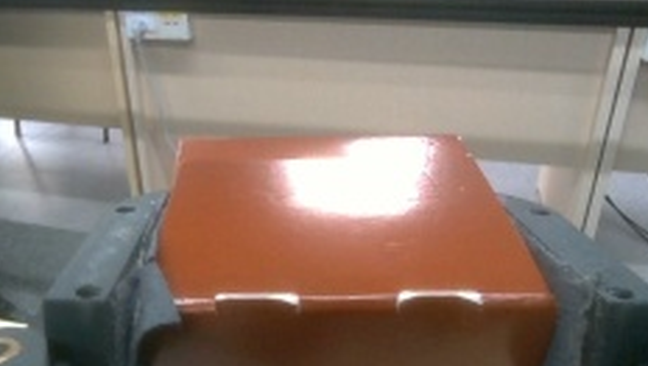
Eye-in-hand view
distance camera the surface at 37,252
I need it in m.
1.65
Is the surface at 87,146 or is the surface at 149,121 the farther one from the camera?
surface at 87,146
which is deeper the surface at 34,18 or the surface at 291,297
surface at 34,18
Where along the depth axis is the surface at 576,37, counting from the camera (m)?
1.34
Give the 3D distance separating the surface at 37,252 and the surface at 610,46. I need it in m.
1.52
